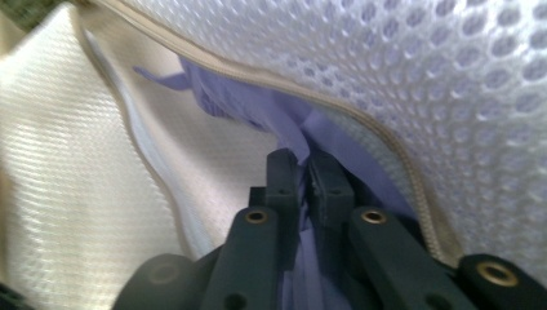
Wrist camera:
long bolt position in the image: can't see any long bolt
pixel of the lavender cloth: (x=258, y=107)
